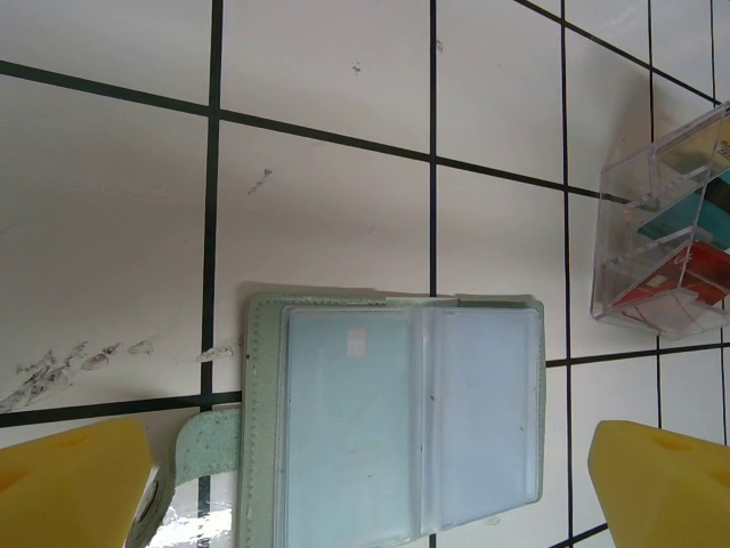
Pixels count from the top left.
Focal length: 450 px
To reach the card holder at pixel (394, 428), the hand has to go right.
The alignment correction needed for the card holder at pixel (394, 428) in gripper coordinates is 0.4 inches to the right and 2.7 inches down.
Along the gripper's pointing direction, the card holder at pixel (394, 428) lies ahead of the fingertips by 2.8 inches.
